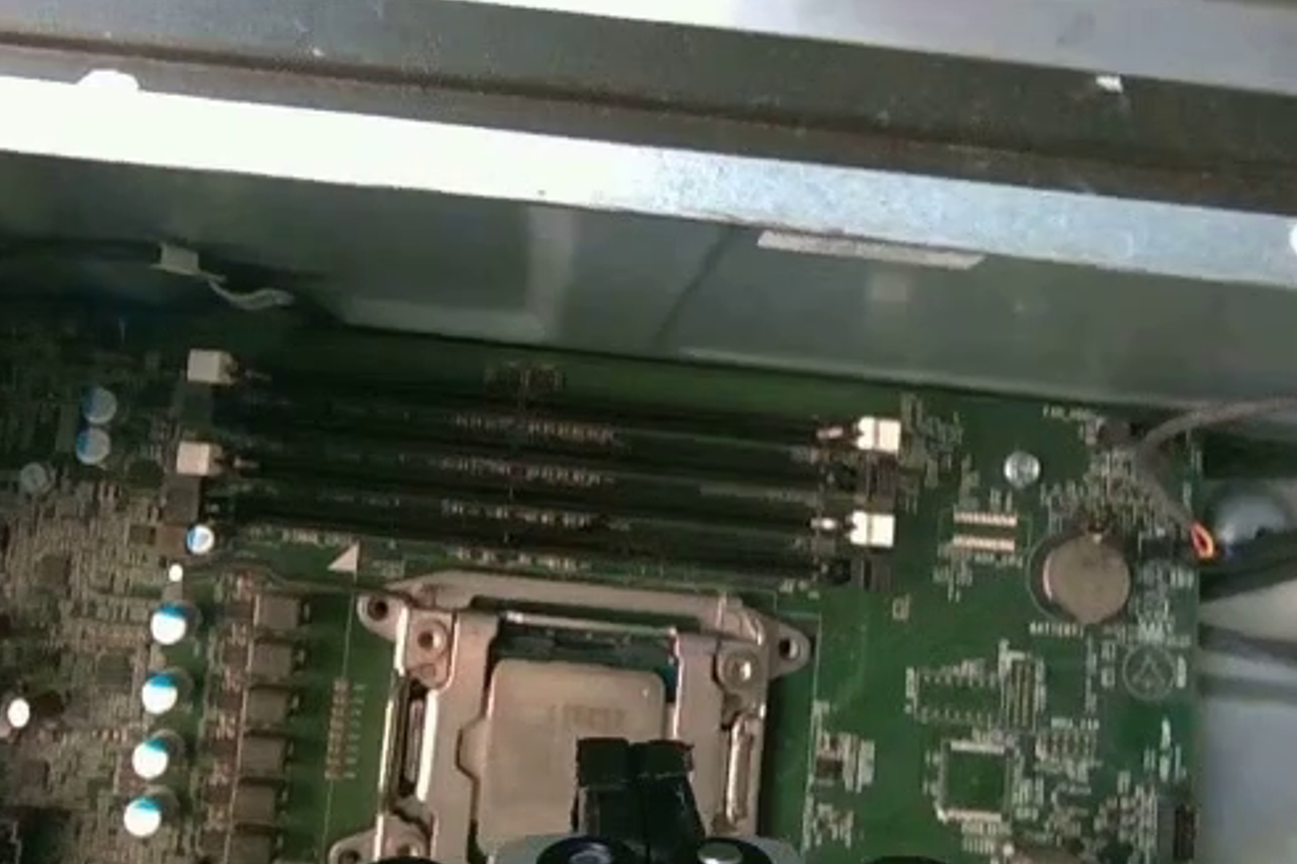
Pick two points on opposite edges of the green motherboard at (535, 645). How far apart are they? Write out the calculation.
True size ≈ 27.2 cm
Endpoints: (9, 635), (1192, 659)
Size in the image = √((1192 − 9)² + (659 − 635)²) = 1183 px
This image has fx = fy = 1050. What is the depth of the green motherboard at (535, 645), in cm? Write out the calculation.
Depth = focal length × true size ÷ size in the image = 1050 × 27.2 ÷ 1183 = 24.1 cm
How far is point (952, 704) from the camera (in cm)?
23.9
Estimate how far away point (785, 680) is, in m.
0.239
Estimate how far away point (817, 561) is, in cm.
23.9
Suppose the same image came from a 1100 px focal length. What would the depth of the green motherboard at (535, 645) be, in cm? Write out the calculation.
Depth = focal length × true size ÷ size in the image = 1100 × 27.2 ÷ 1183 = 25.3 cm
